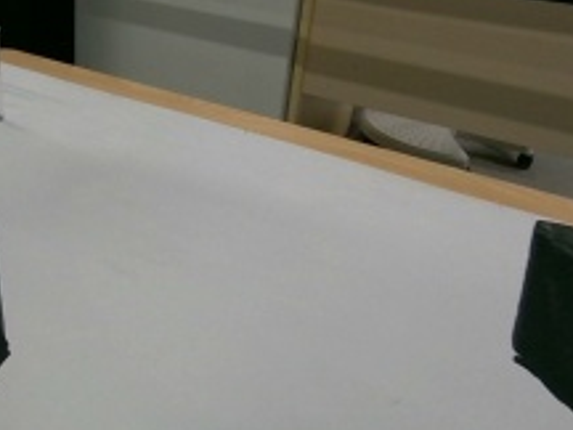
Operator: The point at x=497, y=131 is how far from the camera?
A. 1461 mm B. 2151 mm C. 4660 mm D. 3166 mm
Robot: A
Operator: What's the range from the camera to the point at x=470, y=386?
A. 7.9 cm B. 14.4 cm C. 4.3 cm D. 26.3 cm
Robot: D
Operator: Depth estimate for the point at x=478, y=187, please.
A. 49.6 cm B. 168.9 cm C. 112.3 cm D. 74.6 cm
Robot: A
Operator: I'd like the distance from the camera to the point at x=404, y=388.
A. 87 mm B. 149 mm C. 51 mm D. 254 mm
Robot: D
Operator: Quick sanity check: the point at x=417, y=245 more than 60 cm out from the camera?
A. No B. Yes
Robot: A
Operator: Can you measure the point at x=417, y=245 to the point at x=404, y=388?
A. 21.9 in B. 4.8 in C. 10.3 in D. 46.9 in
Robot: B
